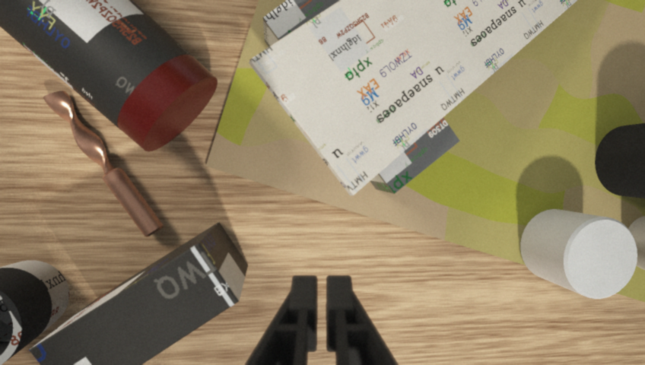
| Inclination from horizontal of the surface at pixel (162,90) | 9 degrees |
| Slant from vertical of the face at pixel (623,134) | 1 degree |
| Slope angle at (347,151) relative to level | 11 degrees |
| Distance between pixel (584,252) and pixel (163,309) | 22.0 cm |
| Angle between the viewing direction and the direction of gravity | 8 degrees |
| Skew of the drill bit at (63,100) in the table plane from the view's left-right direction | 57 degrees |
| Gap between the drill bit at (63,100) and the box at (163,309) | 1.4 cm |
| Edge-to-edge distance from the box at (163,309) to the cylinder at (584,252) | 17.6 cm |
